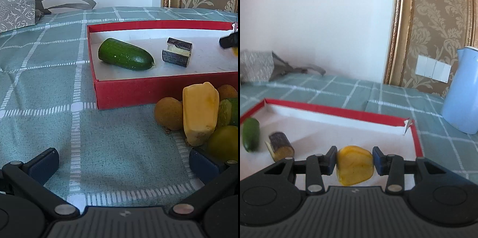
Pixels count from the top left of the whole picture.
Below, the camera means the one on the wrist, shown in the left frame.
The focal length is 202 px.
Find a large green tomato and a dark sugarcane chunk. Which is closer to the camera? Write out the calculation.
Large green tomato: pixel (228, 144), depth ≈ 13.1 cm
Dark sugarcane chunk: pixel (177, 52), depth ≈ 25.1 cm
Comparison: 13.1 < 25.1
Closer: large green tomato
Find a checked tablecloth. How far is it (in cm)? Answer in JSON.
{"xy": [6, 98], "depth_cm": 21.7}
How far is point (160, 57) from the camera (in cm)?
29.0
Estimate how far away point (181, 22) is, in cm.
35.1
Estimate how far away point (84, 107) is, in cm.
20.5
